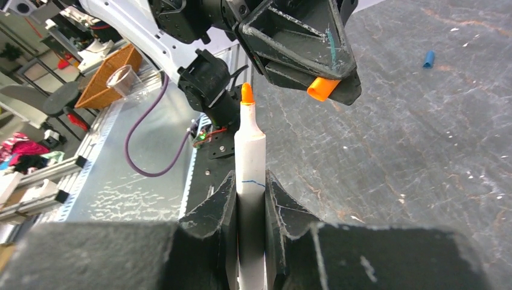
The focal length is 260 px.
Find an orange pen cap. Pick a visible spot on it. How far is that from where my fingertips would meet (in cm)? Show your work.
Where the fingertips would meet: pixel (251, 175), depth ~ 15.0 cm
Orange pen cap: pixel (322, 87), depth ~ 15.0 cm
Ahead = object depth - fingertip depth = 15.0 - 15.0 = 0.0 cm
Right of the fingertips ~ 4.1 cm
Down from the fingertips ~ -5.0 cm
Distance = sqrt(ahead**2 + right**2 + down**2) = sqrt(0.0**2 + 4.1**2 + (-5.0)**2) = 6.5 cm
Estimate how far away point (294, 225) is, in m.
0.073
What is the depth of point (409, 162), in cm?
33.9
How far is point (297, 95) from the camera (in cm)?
51.1
